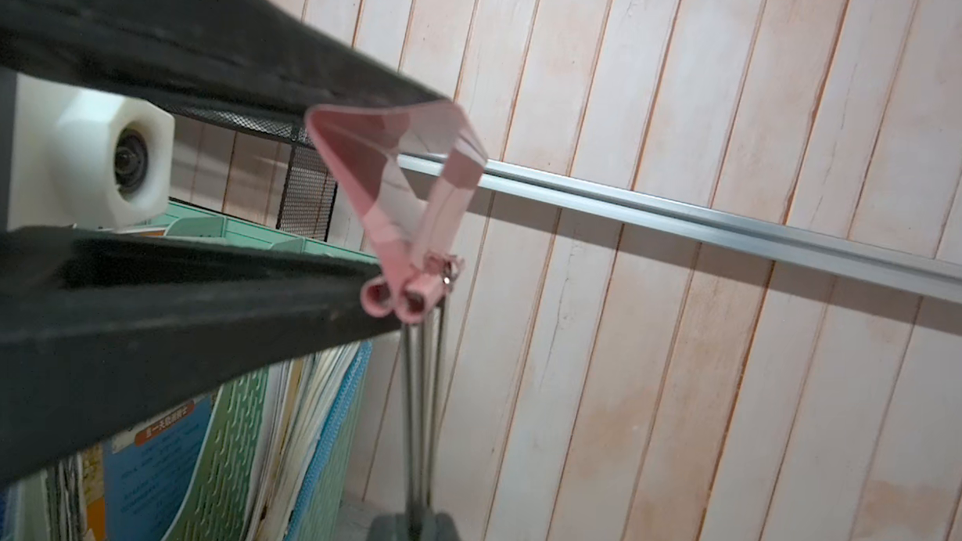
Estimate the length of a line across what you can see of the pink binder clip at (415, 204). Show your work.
True size ~ 2.9 cm
Opposite edges: (385, 109), (444, 294)
Size in the image = sqrt((444 - 385)**2 + (294 - 109)**2) = 194 px
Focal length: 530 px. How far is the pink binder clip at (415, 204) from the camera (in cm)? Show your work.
Depth = focal length * true size / size in the image = 530 * 2.9 / 194 = 7.9 cm
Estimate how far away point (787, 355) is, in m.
0.51
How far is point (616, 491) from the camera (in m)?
0.56
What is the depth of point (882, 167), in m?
0.48
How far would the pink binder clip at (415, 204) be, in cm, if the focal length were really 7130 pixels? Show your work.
Depth = focal length * true size / size in the image = 7130 * 2.9 / 194 = 106.6 cm
